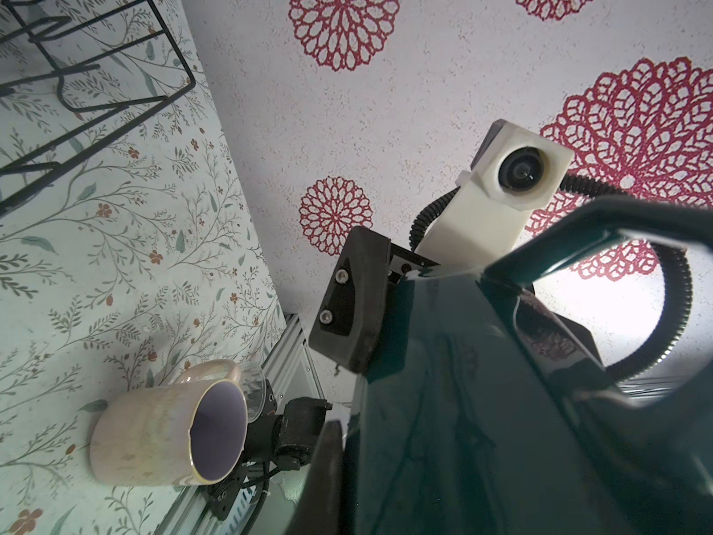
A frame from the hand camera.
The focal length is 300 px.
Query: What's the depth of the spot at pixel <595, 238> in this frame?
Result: 7.0 cm
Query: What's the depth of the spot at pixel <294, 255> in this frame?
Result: 72.9 cm
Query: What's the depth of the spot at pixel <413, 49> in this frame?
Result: 55.1 cm
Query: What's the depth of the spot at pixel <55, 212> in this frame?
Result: 28.8 cm
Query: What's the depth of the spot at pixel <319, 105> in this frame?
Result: 60.6 cm
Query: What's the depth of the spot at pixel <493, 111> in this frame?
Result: 56.6 cm
